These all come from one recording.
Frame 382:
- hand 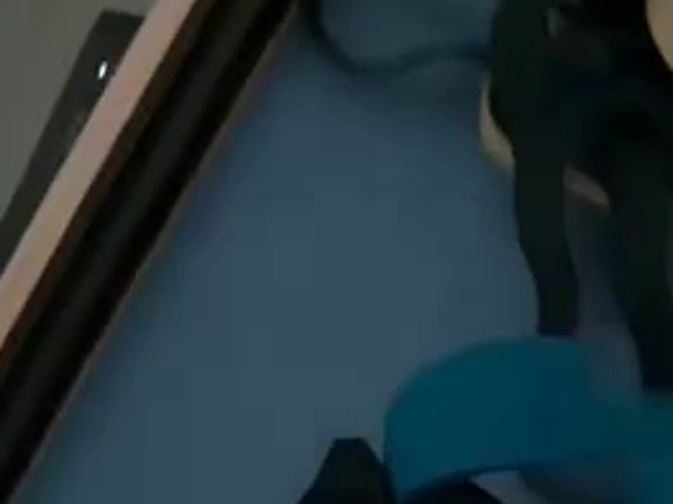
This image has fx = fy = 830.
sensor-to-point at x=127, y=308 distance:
10.2 inches
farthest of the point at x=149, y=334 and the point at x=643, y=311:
The point at x=149, y=334
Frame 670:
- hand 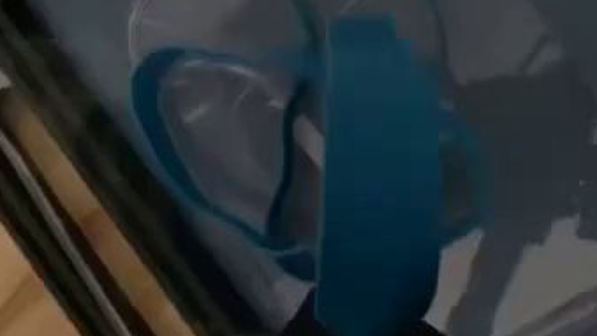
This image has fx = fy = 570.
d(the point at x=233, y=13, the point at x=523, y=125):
4.8 inches
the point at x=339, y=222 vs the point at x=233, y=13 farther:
The point at x=233, y=13
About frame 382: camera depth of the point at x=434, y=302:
9.6 inches
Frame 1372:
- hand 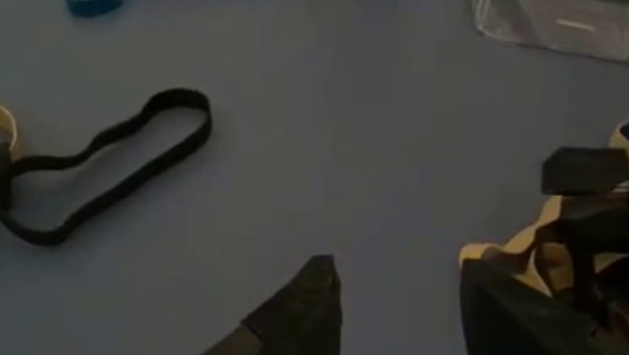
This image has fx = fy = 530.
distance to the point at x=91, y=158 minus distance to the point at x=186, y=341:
3.3 inches
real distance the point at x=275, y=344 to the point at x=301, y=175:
11.0 inches
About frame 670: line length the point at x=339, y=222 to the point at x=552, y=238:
5.9 inches
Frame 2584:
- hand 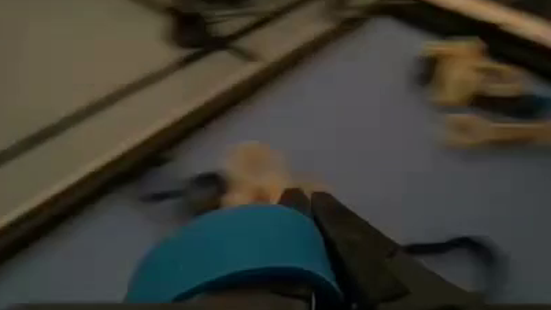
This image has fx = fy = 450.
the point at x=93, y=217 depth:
14.8 inches
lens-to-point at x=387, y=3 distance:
27.0 inches
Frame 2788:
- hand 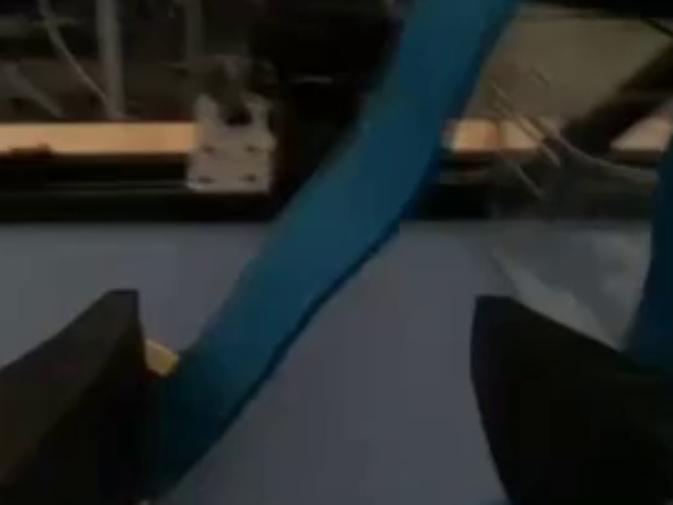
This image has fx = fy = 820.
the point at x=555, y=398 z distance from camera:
3.5 inches
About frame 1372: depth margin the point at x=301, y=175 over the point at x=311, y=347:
10.9 inches
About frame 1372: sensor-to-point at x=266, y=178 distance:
13.6 inches
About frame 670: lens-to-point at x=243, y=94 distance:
9.5 inches
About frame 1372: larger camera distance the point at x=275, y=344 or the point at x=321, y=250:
The point at x=321, y=250
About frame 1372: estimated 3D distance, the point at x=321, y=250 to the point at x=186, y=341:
3.5 inches
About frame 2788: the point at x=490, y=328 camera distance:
4.1 inches
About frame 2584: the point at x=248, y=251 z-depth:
2.8 inches
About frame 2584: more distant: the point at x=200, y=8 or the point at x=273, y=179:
The point at x=200, y=8
